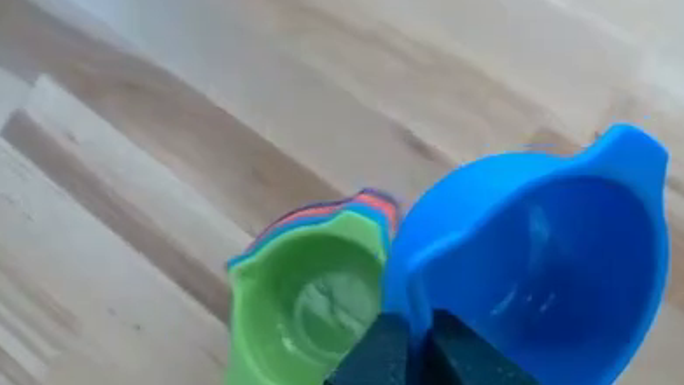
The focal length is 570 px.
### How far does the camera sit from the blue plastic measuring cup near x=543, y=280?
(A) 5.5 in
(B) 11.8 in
(A) 5.5 in

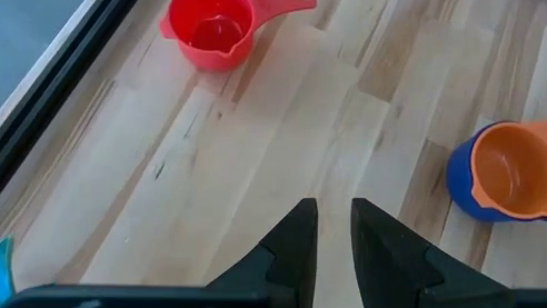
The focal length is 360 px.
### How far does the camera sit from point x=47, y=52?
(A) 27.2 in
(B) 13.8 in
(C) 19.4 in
(B) 13.8 in

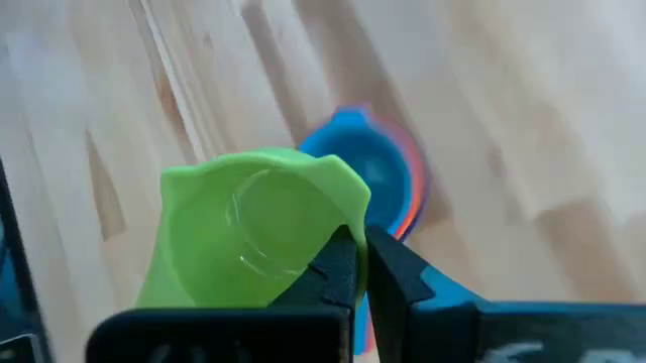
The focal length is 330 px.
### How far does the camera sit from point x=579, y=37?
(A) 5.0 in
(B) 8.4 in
(B) 8.4 in

